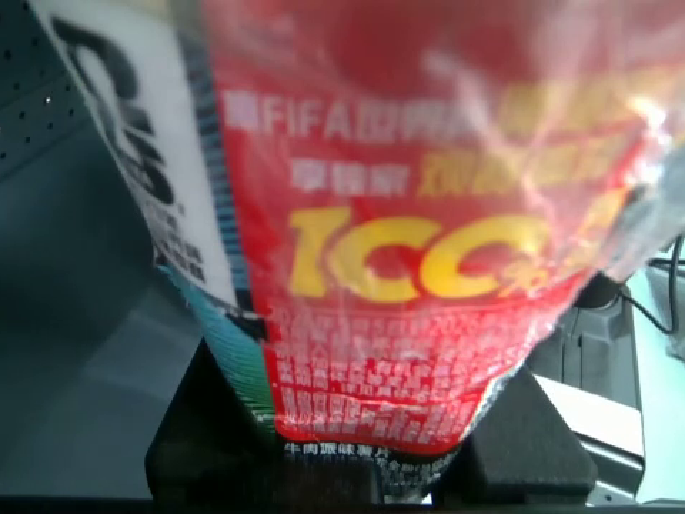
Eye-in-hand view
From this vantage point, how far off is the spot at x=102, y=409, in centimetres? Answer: 26.8
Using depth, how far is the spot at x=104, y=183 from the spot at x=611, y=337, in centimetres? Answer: 58.7
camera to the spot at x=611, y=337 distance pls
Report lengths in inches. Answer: 23.1
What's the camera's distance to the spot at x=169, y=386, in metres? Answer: 0.290
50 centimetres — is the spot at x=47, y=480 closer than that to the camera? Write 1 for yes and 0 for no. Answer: 1
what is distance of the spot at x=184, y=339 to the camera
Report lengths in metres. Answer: 0.317
